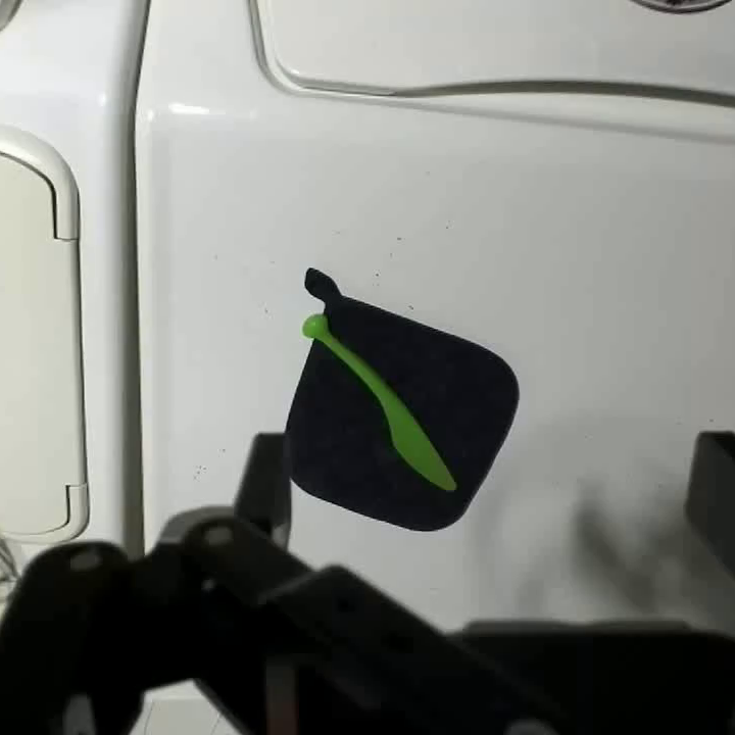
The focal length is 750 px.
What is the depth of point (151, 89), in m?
0.493
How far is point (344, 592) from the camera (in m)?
0.094
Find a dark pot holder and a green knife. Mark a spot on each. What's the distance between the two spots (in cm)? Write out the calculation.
Dark pot holder: pixel (348, 460), depth ~ 58.8 cm
Green knife: pixel (410, 439), depth ~ 57.4 cm
Gap across the image ~ 5.1 cm
Depth gap = 58.8 - 57.4 = 1.4 cm
Total distance = sqrt(gap across the image**2 + depth gap**2) = sqrt(5.1**2 + 1.4**2) = 5.3 cm
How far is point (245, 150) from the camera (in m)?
0.506
